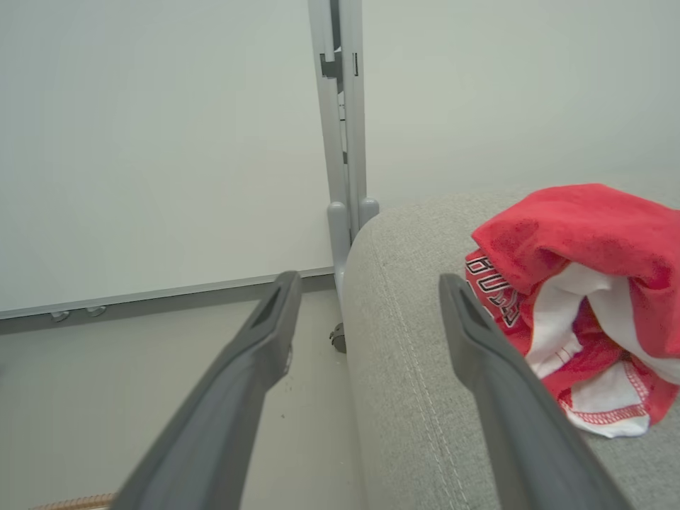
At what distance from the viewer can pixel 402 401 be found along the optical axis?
0.249m

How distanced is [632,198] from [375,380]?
219 millimetres

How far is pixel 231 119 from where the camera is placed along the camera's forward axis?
60.9cm

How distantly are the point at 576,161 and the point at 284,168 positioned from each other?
62.5 centimetres

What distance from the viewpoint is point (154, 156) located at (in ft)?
2.057

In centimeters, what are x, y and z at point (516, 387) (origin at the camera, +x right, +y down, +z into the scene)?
(3.6, 2.7, 6.9)

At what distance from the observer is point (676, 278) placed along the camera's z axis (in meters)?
0.147

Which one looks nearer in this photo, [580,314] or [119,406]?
[580,314]

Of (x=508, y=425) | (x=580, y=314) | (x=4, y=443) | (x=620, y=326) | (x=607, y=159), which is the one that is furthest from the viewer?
(x=607, y=159)

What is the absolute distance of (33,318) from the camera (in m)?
0.853

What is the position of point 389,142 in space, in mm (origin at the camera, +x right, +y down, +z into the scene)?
(96, -217, 662)

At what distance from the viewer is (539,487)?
0.052 meters

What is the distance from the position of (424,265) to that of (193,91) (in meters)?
0.495

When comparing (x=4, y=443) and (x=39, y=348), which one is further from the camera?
(x=39, y=348)

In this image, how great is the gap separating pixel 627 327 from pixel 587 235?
0.058 metres

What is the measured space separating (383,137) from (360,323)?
42.6 centimetres

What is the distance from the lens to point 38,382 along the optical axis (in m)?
0.691

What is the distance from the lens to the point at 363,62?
0.584m

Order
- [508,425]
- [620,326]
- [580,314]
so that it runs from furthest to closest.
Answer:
[580,314]
[620,326]
[508,425]

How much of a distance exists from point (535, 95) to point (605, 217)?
23.48 inches

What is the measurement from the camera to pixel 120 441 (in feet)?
1.886

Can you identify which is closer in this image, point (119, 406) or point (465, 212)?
point (465, 212)

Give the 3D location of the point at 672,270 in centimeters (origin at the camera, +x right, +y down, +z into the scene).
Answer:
(15.0, 0.7, 14.6)
